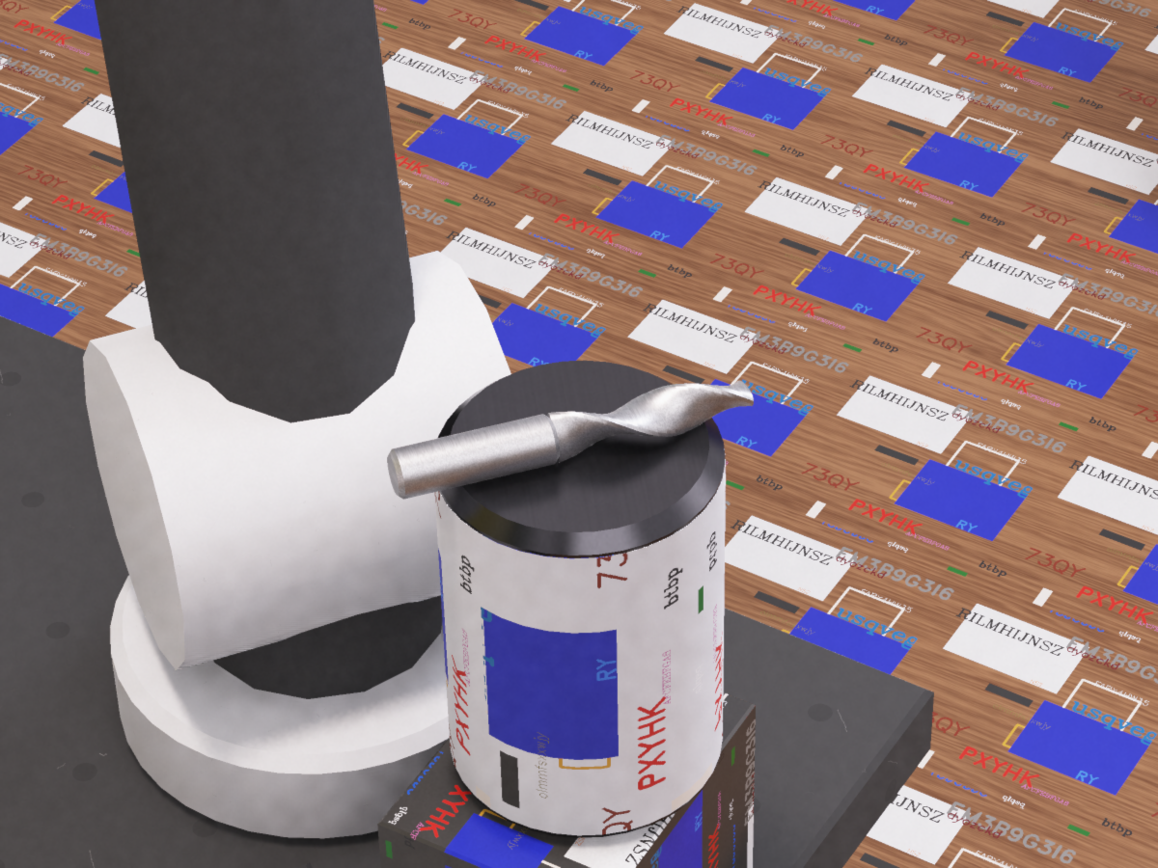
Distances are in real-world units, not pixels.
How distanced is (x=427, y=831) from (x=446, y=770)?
0.023m

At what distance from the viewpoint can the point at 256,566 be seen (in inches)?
39.07

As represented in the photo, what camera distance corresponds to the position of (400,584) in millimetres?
1020

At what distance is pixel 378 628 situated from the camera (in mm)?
1041

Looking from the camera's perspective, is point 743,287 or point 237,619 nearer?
point 237,619

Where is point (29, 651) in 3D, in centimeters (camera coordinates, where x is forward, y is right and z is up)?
(111.7, -17.0, -6.7)

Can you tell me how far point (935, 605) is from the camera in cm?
217.3

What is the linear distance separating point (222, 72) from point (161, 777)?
233 mm

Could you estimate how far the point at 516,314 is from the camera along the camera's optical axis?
7.835 feet

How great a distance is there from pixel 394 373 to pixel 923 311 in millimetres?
1412

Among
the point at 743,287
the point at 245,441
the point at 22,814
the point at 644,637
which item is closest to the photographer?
the point at 644,637

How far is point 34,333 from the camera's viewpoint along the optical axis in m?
1.235

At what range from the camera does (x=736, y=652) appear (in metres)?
1.112

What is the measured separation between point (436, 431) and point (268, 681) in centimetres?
10.1

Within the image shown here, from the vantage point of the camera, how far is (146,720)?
1.053m

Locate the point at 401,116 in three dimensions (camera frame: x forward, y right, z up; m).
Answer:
(2.558, -0.125, 0.225)

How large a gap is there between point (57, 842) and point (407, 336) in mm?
187

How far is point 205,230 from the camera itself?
0.965 metres

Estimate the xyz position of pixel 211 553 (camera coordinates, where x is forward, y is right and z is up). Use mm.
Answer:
(985, -100, -32)

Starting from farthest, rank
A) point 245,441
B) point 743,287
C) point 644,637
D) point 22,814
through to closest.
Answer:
1. point 743,287
2. point 22,814
3. point 245,441
4. point 644,637

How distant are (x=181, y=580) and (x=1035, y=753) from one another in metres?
1.163

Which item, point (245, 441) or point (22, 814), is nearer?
point (245, 441)

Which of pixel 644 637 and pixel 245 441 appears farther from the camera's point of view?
pixel 245 441
